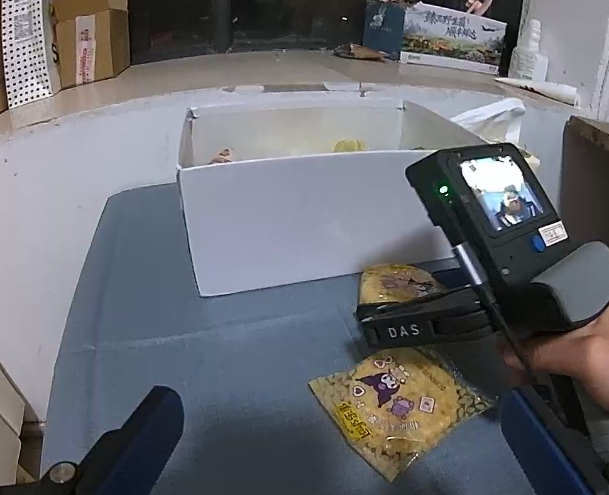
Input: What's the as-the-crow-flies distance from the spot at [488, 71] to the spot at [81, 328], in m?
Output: Approx. 1.035 m.
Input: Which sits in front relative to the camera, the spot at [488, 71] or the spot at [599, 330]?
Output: The spot at [599, 330].
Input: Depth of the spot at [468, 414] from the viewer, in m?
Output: Approx. 0.217 m.
